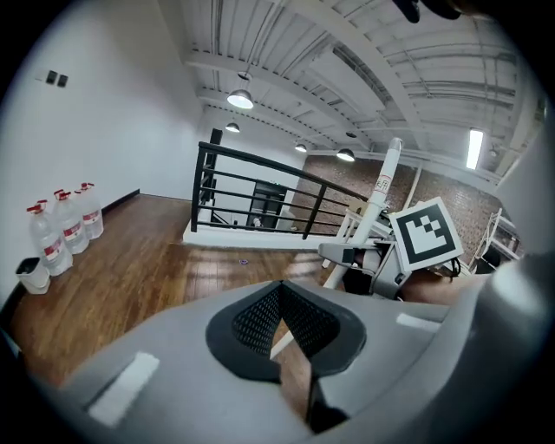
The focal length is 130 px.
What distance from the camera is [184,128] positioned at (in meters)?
3.034

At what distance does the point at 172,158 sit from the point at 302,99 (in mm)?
3734

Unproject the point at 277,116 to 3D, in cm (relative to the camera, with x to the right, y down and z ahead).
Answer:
(-1.1, -354.4, 389.7)

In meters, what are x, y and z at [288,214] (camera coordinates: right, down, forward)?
(0.583, -0.186, 6.935)

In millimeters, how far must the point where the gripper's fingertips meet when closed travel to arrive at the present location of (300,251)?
1705

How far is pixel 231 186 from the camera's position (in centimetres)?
583.3

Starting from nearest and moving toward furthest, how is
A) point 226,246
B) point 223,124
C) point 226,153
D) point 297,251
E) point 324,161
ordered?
point 226,153, point 226,246, point 297,251, point 223,124, point 324,161

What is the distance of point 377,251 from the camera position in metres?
0.134

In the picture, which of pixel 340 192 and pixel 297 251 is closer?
pixel 297 251

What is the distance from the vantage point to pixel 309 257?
1.642 meters

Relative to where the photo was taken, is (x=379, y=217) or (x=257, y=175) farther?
(x=257, y=175)

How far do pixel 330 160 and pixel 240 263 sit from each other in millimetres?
5795

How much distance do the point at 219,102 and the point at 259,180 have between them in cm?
522.4

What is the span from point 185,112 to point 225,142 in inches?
96.72

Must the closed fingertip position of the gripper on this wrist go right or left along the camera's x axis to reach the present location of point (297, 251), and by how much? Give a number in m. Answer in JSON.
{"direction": "right", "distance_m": 0.264}

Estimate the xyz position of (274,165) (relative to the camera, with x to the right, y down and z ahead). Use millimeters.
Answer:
(-29, -527, 1249)

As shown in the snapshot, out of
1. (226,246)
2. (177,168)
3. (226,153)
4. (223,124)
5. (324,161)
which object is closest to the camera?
(226,153)

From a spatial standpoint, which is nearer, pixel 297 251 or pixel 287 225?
pixel 297 251

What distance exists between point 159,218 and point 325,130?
216.63 inches

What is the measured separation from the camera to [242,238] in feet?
4.654

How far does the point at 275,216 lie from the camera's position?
4.967ft

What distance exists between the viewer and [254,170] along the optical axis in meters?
5.985

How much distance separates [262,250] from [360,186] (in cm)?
417.5

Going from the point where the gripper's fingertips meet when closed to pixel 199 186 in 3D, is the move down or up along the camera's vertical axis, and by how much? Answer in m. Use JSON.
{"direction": "up", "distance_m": 0.346}

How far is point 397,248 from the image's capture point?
0.106 meters

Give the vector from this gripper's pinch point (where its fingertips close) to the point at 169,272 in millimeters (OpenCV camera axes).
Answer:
(-839, 369, 688)

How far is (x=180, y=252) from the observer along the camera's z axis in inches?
40.43
